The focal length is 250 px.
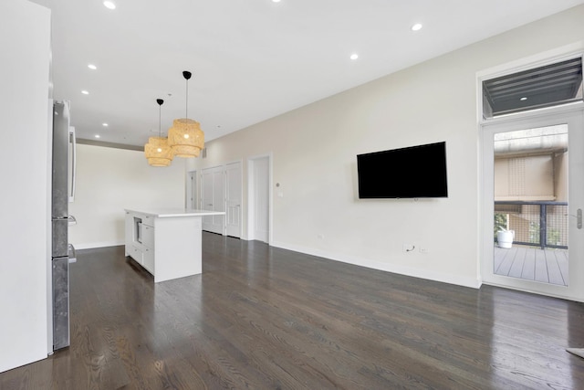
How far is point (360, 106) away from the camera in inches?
170

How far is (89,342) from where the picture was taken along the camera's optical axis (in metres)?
2.01

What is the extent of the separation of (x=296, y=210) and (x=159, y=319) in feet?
11.4

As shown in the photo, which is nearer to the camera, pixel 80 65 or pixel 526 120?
pixel 526 120

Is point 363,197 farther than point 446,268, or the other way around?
point 363,197

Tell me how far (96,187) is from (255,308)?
5.40 meters

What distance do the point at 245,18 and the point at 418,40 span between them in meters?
2.08

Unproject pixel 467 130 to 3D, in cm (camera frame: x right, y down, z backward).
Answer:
(225, -83, -324)

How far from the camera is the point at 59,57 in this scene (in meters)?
3.43

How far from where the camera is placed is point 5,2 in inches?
65.1

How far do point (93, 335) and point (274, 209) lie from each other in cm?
415

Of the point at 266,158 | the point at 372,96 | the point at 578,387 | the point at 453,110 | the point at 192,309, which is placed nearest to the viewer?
the point at 578,387

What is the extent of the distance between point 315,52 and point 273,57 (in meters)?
0.58

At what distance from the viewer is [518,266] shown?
124 inches

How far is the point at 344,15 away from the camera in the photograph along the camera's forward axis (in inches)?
105

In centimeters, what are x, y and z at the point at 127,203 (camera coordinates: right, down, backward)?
(-406, 20, -623)

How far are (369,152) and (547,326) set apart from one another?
9.46 feet

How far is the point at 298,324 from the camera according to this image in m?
2.30

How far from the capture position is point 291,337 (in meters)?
2.08

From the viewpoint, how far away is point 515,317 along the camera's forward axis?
243cm

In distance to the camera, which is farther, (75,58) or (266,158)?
(266,158)

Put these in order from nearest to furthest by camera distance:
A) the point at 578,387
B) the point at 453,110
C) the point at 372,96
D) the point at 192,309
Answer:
1. the point at 578,387
2. the point at 192,309
3. the point at 453,110
4. the point at 372,96

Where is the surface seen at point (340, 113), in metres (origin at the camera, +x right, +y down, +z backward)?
(0.89, -1.48, -4.61)
